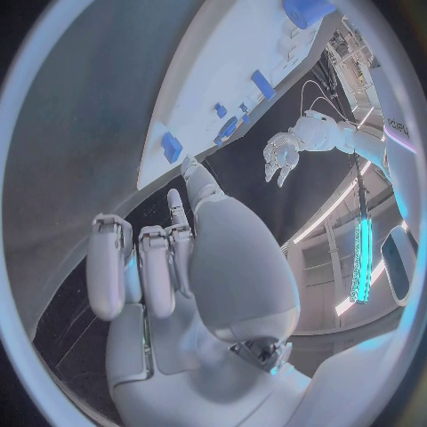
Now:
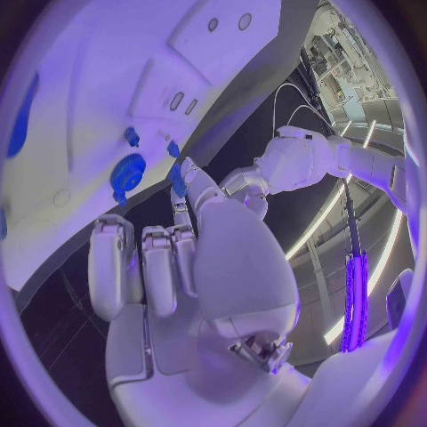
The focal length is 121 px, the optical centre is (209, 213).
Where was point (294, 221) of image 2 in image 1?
[314, 194]
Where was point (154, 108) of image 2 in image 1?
[252, 99]
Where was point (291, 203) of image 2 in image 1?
[311, 177]
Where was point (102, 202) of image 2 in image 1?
[205, 145]
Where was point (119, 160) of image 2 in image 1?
[227, 121]
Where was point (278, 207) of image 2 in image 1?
[300, 180]
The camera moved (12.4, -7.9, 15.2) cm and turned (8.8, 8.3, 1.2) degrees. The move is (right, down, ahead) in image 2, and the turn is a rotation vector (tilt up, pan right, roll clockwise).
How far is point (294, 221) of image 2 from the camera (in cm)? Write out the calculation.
In image 1: (314, 194)
Lens distortion: too large to triangulate
Depth ≈ 105.8 cm
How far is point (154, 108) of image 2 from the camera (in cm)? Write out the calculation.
In image 1: (252, 99)
Lens distortion: too large to triangulate
Depth ≈ 11.1 cm
